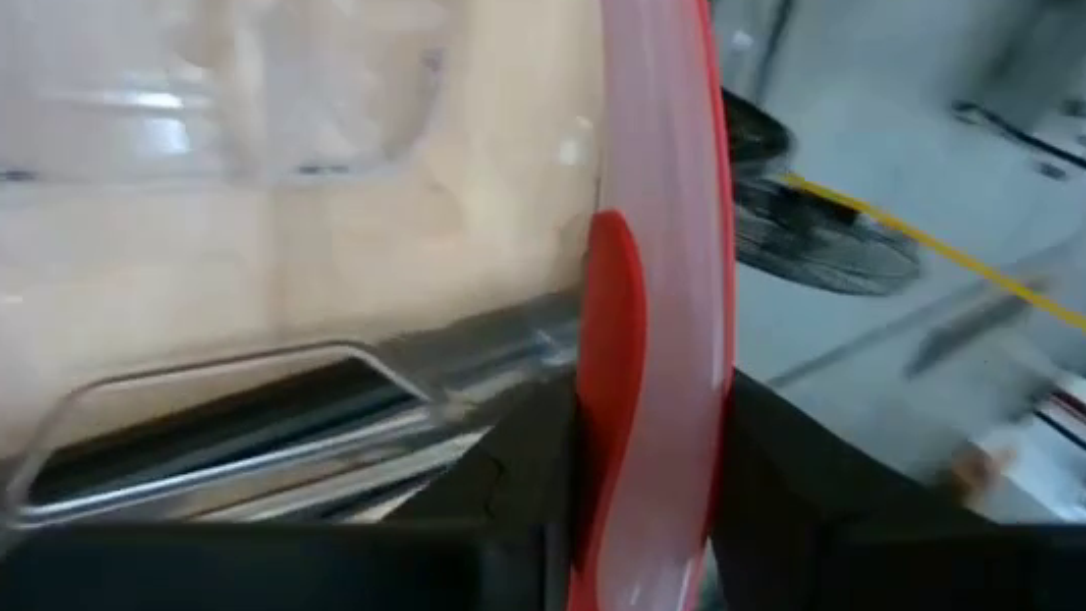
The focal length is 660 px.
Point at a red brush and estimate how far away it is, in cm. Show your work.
Pixel: (646, 251)
Edge pixels: (588, 269), (735, 274)
Apparent size = √((735 - 588)² + (274 - 269)²) = 147 px
True size ≈ 1.9 cm
Distance = focal length · true size / apparent size = 660 · 1.9 / 147 = 8.5 cm
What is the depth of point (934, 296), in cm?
322.6
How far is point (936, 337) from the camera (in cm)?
359.8
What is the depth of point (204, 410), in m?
0.23
